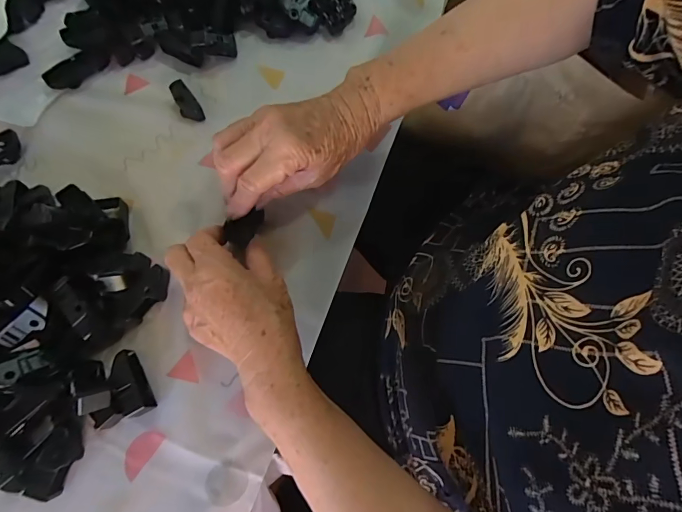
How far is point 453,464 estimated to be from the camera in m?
0.29

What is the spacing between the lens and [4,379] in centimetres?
28.6

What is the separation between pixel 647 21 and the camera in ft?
0.82

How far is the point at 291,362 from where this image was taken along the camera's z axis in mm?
270

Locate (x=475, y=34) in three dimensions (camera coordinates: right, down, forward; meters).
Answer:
(0.100, -0.165, 0.297)

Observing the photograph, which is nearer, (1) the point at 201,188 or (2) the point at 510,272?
(2) the point at 510,272

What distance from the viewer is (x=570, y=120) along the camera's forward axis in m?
0.39

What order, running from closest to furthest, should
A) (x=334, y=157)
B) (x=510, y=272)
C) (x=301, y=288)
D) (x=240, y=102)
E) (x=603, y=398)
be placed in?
(x=603, y=398) < (x=510, y=272) < (x=334, y=157) < (x=301, y=288) < (x=240, y=102)

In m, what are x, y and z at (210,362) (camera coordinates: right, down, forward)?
(-0.107, 0.087, 0.326)

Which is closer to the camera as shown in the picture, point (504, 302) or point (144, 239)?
point (504, 302)

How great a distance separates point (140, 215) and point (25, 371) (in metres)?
0.15

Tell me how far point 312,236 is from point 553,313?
0.666ft

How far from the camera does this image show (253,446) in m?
0.31

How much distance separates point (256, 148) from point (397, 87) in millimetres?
118

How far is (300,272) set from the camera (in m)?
0.36

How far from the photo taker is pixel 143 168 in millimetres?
380

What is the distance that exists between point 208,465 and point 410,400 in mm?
170

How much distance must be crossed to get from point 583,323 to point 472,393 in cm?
8.7

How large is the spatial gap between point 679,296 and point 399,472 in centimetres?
19.5

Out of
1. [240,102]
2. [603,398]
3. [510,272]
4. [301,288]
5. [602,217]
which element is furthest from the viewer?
[240,102]

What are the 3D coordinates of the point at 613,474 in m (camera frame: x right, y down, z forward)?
(0.123, 0.099, 0.180)

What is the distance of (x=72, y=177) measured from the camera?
374 millimetres
